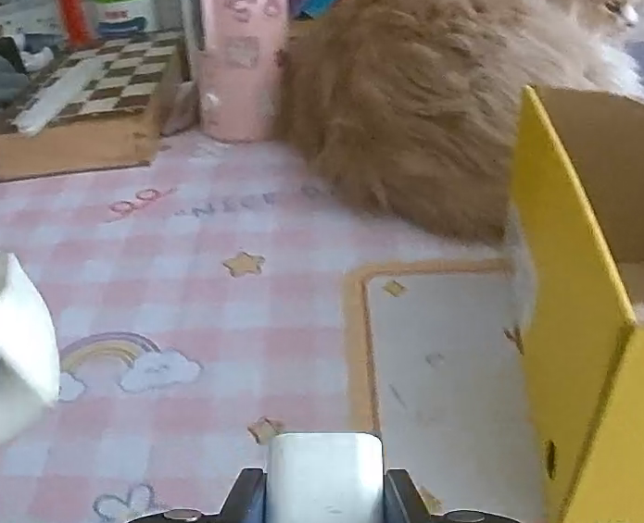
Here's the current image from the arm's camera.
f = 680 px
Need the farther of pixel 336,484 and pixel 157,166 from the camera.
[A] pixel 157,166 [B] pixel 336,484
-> [A]
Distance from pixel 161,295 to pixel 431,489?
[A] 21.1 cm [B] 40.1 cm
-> [A]
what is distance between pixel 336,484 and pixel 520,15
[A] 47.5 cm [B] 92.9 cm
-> [A]
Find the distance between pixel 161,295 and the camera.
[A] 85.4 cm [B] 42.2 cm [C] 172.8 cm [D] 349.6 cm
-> [B]
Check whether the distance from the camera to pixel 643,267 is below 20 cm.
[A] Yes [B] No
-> [B]
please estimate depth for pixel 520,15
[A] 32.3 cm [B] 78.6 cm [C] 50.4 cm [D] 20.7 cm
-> [C]
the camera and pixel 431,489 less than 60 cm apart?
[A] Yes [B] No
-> [A]
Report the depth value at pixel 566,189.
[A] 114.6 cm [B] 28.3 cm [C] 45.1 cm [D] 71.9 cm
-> [B]
